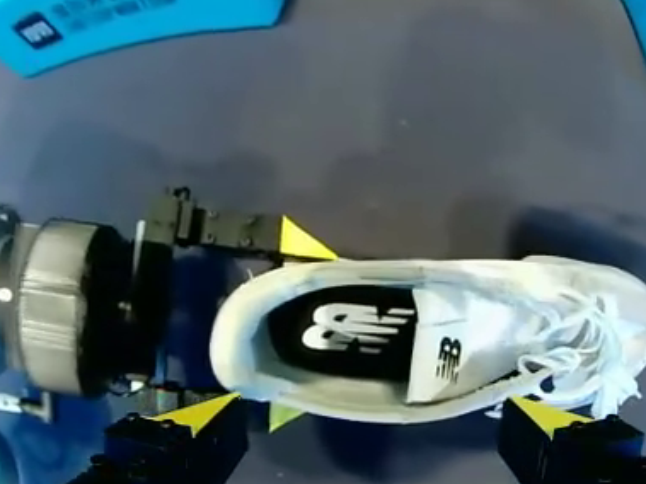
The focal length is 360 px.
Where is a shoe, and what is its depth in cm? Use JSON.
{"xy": [374, 341], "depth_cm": 20.2}
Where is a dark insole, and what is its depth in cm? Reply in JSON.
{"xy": [340, 329], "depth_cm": 19.9}
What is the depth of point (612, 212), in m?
0.258
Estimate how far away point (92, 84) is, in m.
0.240
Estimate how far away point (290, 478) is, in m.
0.225
